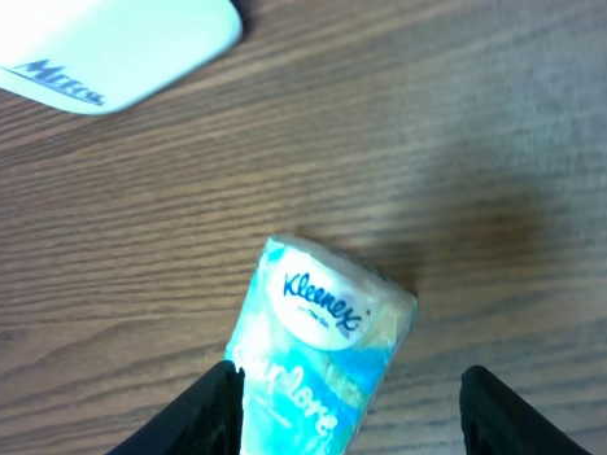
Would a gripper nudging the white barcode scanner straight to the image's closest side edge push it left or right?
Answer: Left
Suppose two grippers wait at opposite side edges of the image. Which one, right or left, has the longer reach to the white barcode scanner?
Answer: Right
